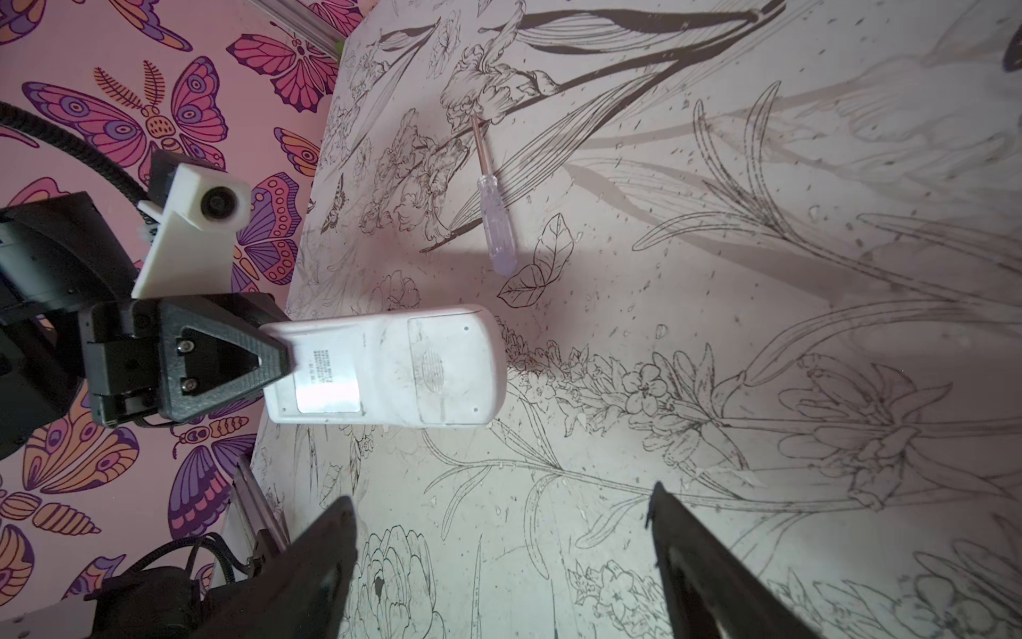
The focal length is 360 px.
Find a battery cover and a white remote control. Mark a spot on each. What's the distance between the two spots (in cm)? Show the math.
Battery cover: pixel (447, 370), depth ~ 16.9 cm
White remote control: pixel (387, 370), depth ~ 17.9 cm
Offset across the image ~ 3.2 cm
Depth offset = 17.9 - 16.9 = 1.0 cm
Distance = sqrt(offset across the image**2 + depth offset**2) = sqrt(3.2**2 + 1.0**2) = 3.4 cm
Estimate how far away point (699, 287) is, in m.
0.16
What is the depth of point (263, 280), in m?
0.64
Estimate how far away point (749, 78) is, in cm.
16.0
